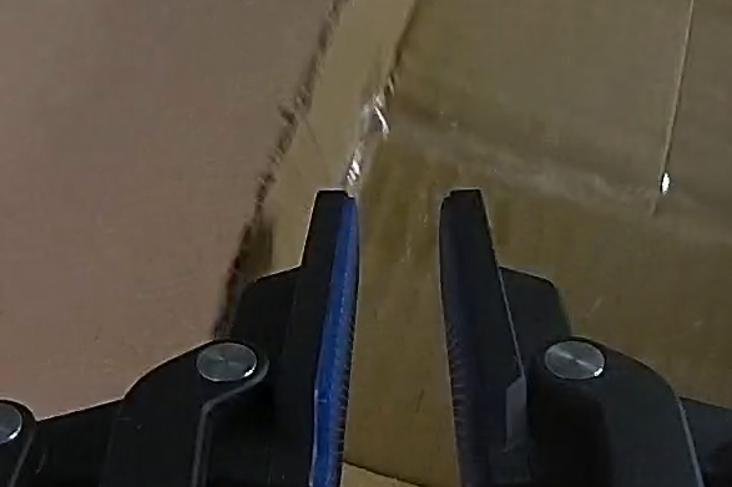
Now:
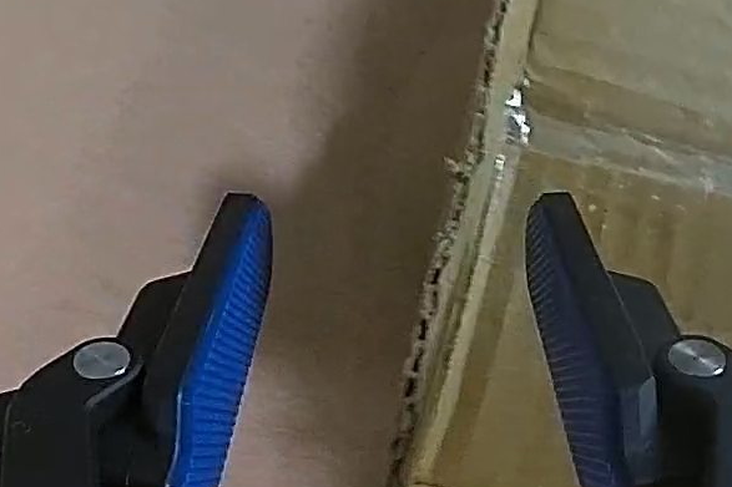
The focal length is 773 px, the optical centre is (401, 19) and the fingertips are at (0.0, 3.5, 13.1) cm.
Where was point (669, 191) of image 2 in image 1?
[511, 190]
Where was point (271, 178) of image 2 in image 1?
[176, 155]
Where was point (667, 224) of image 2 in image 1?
[506, 220]
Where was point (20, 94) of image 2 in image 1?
out of view
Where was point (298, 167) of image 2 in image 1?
[203, 147]
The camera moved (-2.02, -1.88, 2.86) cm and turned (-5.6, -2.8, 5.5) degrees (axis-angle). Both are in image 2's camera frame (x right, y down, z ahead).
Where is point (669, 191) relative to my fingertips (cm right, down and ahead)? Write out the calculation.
Same point in image 1: (511, 190)
Lens distortion: too large to triangulate
Depth ≈ 16.2 cm
Right of the camera ≈ 6.0 cm
Down from the camera ≈ 3.8 cm
Offset = (right, down, depth) − fingertips = (6.0, 3.8, 16.2) − (0.0, 3.5, 13.1) = (6.0, 0.3, 3.1) cm
Would the fingertips close on that exact spot? no
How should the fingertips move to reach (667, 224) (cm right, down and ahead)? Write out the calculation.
Same point in image 1: (506, 220)
Lens distortion: too large to triangulate
Depth ≈ 15.9 cm
Right of the camera ≈ 5.9 cm
Down from the camera ≈ 4.5 cm
Offset = (right, down, depth) − fingertips = (5.9, 4.5, 15.9) − (0.0, 3.5, 13.1) = (5.9, 1.0, 2.8) cm
Would the fingertips close on that exact spot? no
